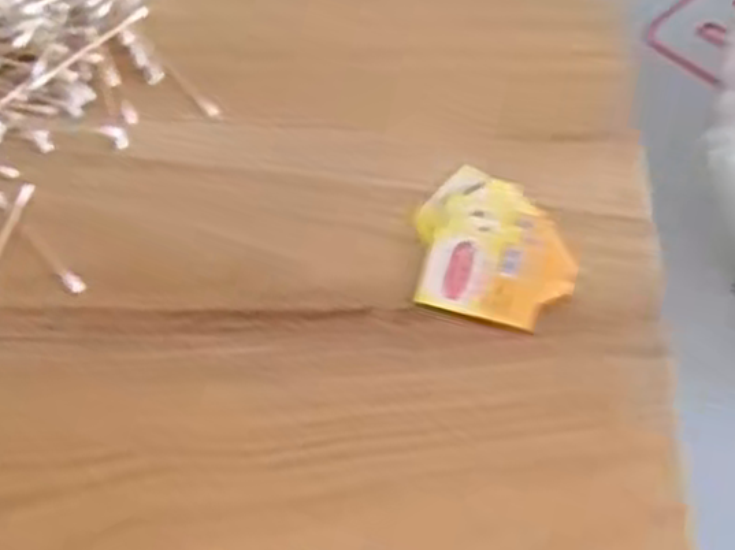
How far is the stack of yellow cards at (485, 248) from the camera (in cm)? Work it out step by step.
Edges: (420, 270), (578, 270)
Real size ≈ 6.8 cm
Size in the image = 578 - 420 = 158 px
Focal length ≈ 1040 px
Distance = focal length · real size / size in the image = 1040 · 6.8 / 158 = 44.8 cm
